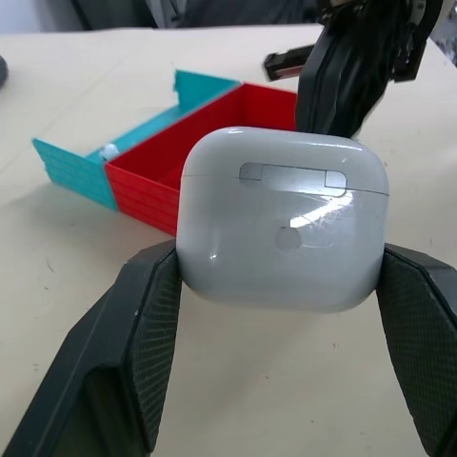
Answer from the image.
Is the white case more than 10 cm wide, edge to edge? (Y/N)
N

